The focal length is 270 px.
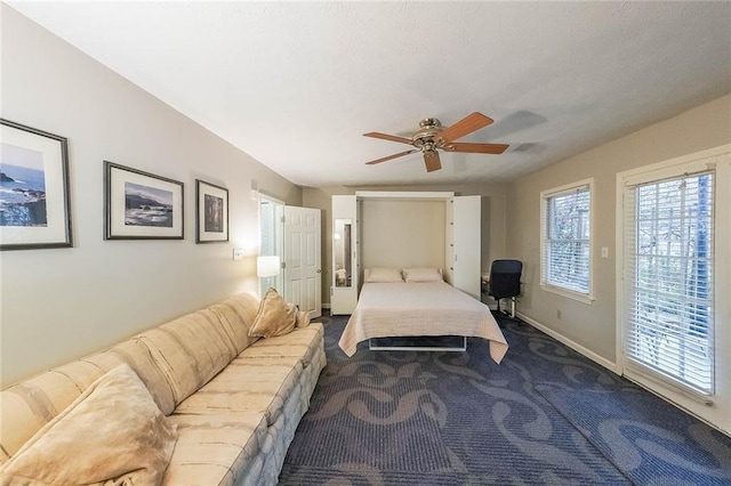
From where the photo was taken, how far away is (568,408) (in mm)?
2225

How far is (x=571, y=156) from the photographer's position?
3.41m

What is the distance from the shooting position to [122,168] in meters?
1.66

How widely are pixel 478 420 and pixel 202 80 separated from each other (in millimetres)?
3096

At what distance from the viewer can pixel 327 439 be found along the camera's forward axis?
1.89 m

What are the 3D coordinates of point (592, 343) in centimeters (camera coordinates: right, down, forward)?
(260, 116, 311)

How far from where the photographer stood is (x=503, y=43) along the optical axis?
1.40 m

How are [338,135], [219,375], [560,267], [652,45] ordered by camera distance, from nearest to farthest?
[652,45] < [219,375] < [338,135] < [560,267]

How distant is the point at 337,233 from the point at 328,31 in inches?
144

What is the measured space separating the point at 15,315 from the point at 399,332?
2.70 m

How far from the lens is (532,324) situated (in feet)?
13.9

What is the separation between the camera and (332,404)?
7.52ft

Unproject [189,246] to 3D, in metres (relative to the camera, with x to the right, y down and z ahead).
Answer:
(-1.47, 0.03, 2.25)

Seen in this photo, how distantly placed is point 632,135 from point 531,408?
2.74 metres

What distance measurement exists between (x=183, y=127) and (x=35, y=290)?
4.84 feet

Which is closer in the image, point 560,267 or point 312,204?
point 560,267

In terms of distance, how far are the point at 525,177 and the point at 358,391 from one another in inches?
164

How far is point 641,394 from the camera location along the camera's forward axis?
241 centimetres

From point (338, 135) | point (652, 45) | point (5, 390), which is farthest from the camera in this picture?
point (338, 135)

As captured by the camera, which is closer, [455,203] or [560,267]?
[560,267]

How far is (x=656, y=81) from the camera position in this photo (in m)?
1.77

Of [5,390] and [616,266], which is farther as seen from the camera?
[616,266]

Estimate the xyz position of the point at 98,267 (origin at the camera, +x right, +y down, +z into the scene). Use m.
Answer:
(-1.52, 0.14, 1.54)
